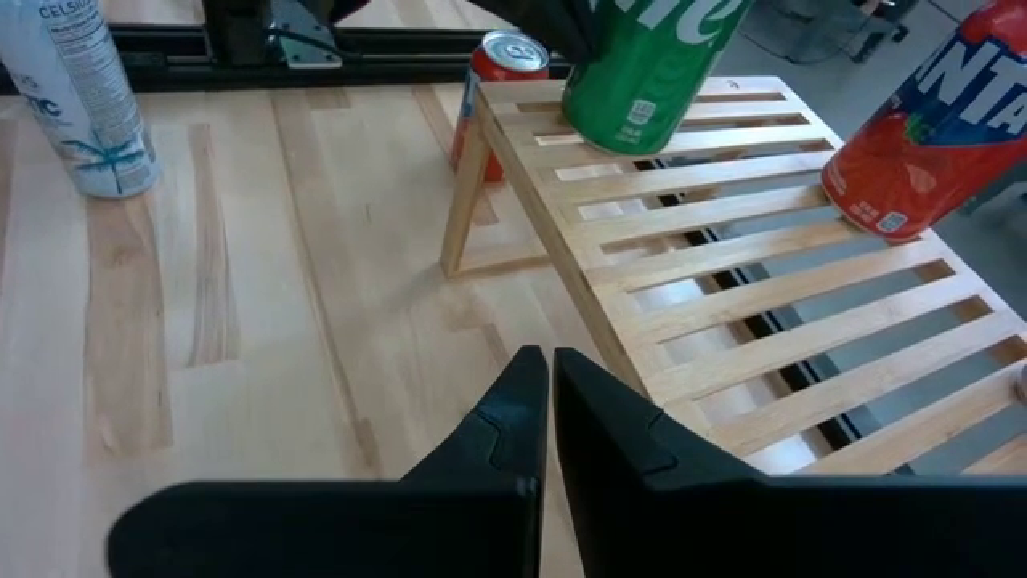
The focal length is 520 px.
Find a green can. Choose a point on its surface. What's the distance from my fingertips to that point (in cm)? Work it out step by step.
Where the fingertips would meet: pixel (561, 372), depth ≈ 10.9 cm
Green can: pixel (665, 37), depth ≈ 23.6 cm
Ahead = object depth - fingertip depth = 23.6 - 10.9 = 12.7 cm
Right of the fingertips ≈ 6.0 cm
Down from the fingertips ≈ -13.0 cm
Straight-line distance = √(ahead² + right² + down²) = √(12.7² + 6.0² + (-13.0)²) = 19.1 cm
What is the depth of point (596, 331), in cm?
23.1
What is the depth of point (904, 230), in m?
0.288
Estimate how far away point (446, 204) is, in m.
0.469
